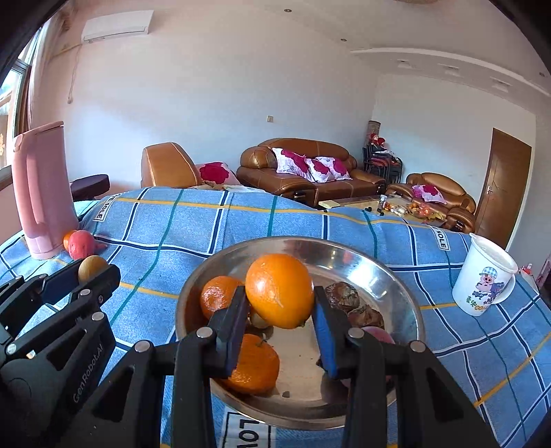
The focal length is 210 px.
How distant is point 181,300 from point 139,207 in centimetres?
22.6

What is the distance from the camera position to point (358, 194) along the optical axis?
275.2 cm

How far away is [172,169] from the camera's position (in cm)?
110.6

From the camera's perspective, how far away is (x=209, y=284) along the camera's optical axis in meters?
0.182

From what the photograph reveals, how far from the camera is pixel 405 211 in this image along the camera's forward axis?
163.9cm

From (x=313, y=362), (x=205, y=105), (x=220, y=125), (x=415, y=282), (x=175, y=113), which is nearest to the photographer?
(x=313, y=362)

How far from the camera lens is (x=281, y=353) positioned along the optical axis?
16.1 cm

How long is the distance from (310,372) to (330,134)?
3716 millimetres

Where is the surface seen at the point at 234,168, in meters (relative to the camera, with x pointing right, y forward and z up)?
(-0.522, 2.634, 0.715)

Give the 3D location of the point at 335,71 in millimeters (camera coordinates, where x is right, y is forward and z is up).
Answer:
(1031, 2892, 2680)

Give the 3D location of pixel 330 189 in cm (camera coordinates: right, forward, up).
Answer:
(62.8, 236.5, 39.9)

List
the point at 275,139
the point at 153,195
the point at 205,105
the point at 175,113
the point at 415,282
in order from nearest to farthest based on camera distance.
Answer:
the point at 415,282 → the point at 153,195 → the point at 175,113 → the point at 205,105 → the point at 275,139

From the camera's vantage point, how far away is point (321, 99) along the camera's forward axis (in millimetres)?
2979

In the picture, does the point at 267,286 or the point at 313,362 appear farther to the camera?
the point at 313,362

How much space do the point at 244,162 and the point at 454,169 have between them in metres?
3.571

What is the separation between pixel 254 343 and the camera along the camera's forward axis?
12.9cm

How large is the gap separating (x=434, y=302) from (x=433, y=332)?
0.065 meters

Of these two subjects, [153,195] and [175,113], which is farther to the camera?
[175,113]

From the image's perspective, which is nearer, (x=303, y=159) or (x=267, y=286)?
(x=267, y=286)

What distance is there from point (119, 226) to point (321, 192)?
214.5 cm

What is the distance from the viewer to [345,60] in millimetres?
2884

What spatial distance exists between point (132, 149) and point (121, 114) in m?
0.439

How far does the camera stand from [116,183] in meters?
1.833
